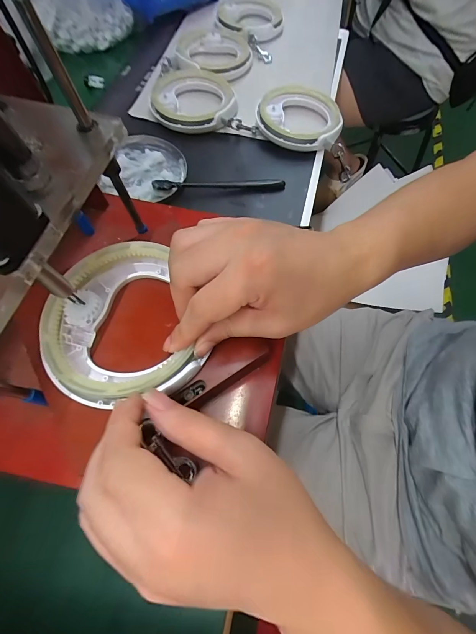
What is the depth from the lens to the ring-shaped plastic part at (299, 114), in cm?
45.5
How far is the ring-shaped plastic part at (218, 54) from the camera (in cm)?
51.6
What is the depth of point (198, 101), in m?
0.447
